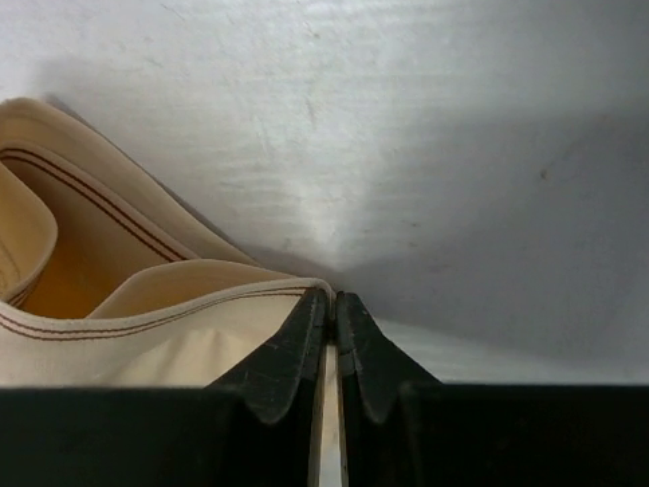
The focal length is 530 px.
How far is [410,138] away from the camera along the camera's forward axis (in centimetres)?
12.6

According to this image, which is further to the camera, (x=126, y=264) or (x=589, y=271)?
(x=126, y=264)

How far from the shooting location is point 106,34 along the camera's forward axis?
13.9cm

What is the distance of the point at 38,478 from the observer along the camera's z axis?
31mm

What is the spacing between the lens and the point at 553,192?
0.397ft

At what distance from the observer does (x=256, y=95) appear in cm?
13.4

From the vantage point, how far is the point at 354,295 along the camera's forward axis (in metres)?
0.140

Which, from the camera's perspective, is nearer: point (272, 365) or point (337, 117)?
point (272, 365)

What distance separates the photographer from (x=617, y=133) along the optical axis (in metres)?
0.111

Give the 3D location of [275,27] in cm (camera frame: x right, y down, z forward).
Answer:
(-1.2, -5.2, 12.4)

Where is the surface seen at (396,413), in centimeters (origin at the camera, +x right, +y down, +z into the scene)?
(0.5, 1.3, 4.0)

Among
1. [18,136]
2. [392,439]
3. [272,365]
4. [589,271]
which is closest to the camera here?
[392,439]

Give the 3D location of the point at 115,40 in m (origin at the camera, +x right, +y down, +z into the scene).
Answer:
(-0.056, -0.054, 0.139)

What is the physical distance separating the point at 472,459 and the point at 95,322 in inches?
5.98

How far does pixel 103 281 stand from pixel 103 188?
32 mm

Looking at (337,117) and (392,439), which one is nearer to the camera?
(392,439)

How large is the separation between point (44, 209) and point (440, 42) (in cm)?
12.5

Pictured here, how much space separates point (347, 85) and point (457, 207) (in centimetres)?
4.0

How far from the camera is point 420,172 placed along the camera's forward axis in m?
0.129

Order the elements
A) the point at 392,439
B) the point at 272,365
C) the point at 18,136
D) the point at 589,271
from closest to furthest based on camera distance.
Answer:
the point at 392,439, the point at 272,365, the point at 589,271, the point at 18,136

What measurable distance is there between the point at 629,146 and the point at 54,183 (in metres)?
0.154

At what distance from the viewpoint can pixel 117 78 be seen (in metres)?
0.144

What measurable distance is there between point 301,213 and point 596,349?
0.278 feet
